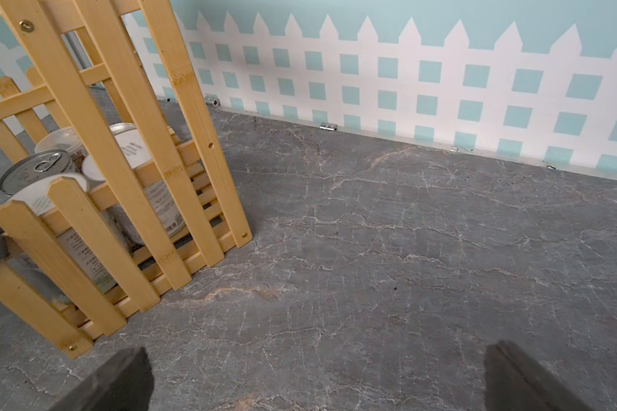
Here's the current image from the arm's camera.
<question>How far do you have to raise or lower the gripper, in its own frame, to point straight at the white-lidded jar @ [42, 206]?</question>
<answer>Down 7.2cm</answer>
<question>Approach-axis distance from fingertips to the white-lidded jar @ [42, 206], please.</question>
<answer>19.3cm</answer>
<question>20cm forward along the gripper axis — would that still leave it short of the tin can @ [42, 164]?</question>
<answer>Yes</answer>
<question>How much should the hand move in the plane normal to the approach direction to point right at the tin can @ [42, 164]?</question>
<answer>Left 27.1cm, down 6.3cm</answer>
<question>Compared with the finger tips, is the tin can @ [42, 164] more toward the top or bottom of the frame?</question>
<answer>Top</answer>
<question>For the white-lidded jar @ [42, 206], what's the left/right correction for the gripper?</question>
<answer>Left 23.4cm</answer>
